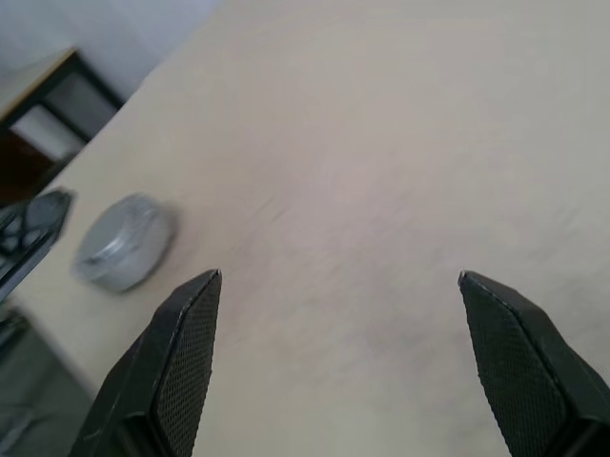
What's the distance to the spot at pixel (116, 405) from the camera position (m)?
It's roughly 0.061 m from the lens.
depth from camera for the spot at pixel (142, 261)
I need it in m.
I'd estimate 0.343 m.
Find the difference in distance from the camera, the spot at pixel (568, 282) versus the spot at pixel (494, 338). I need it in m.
0.079 m, approximately.
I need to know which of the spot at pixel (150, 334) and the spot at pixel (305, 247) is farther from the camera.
the spot at pixel (305, 247)
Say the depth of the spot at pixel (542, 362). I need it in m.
It's 0.069 m away.
